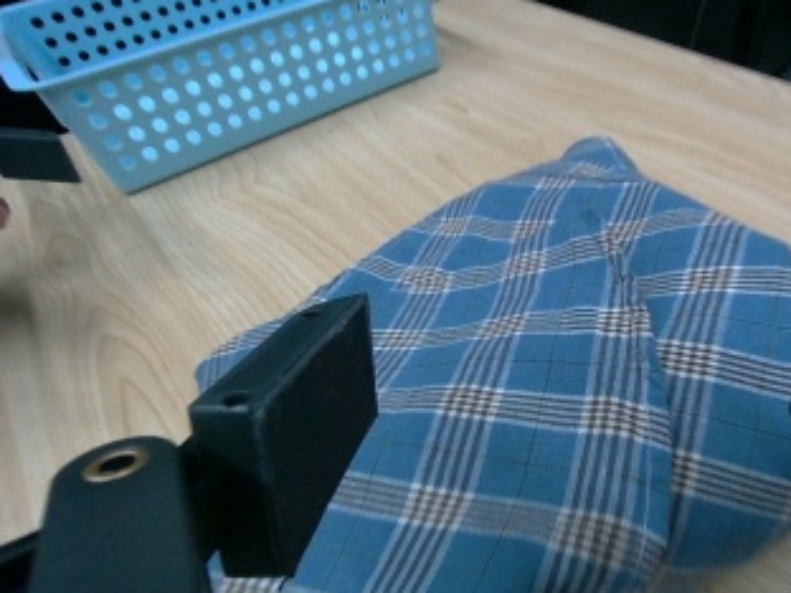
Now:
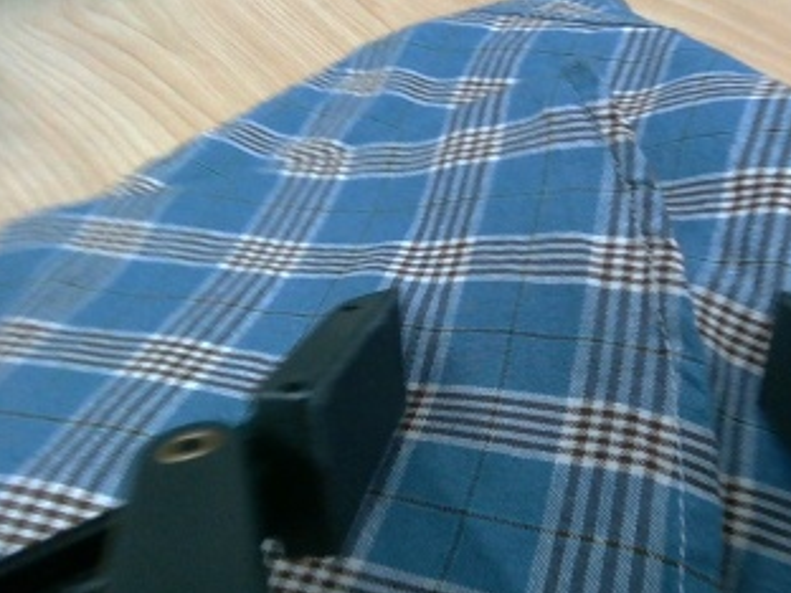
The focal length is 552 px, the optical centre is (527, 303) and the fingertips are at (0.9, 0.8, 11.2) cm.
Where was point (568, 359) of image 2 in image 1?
[584, 375]
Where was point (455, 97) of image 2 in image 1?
[514, 234]
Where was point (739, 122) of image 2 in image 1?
[693, 241]
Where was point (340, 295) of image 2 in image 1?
[447, 354]
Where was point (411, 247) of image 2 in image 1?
[489, 322]
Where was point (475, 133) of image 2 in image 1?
[528, 255]
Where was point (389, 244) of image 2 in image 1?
[476, 323]
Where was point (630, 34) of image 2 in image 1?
[628, 186]
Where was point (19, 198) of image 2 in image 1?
[224, 316]
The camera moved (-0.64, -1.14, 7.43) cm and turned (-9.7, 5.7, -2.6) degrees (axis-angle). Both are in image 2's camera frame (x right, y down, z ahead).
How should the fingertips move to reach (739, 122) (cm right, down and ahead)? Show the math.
Same point in image 1: (693, 241)
Lens distortion: small
Corrected for the turn = (693, 241) rotated by (9.7, -5.7, 2.6) degrees = (644, 153)
Shift in x = 644 - 739 = -95 px
Pixels from centre = 644 - 527 = 117 px
Depth = (focal length * move right - pixels from centre * move ahead) / shift = (552 * (-0.64) - 117 * 7.43) / (-95) = (-353.28 - 869.31) / (-95) = -1222.59 / (-95) = 12.9 cm
Right of the camera = (x - centre x) * depth / focal length = (739 - 527) * 12.9 / 552 = 5.0 cm
Down from the camera = (y - centre y) * depth / focal length = (122 - 303) * 12.9 / 552 = -4.2 cm
Offset = (right, down, depth) - fingertips = (5.0, -4.2, 12.9) - (0.9, 0.8, 11.2) = (4.1, -5.0, 1.7) cm
Is that point where the fingertips would close? no
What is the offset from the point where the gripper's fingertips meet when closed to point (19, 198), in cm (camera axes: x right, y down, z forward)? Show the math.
Same point in image 1: (224, 316)
Lens distortion: small
Corrected for the turn = (224, 316) rotated by (9.7, -5.7, 2.6) degrees = (145, 203)
Shift in x = 145 - 19 = 126 px
Pixels from centre = 145 - 527 = -382 px
Depth = (focal length * move right - pixels from centre * move ahead) / shift = (552 * (-0.64) - (-382) * 7.43) / 126 = (-353.28 - (-2838.26)) / 126 = 2484.98 / 126 = 19.7 cm
Right of the camera: about -18.3 cm
Down from the camera: about -3.8 cm
Offset = (right, down, depth) - fingertips = (-18.3, -3.8, 19.7) - (0.9, 0.8, 11.2) = (-19.2, -4.6, 8.5) cm
Is that point where the fingertips would close? no
